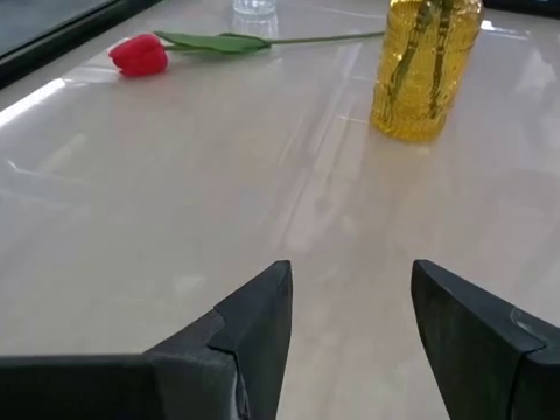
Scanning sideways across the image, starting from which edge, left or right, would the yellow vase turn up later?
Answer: Left
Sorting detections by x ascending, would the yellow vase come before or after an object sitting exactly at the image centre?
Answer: After
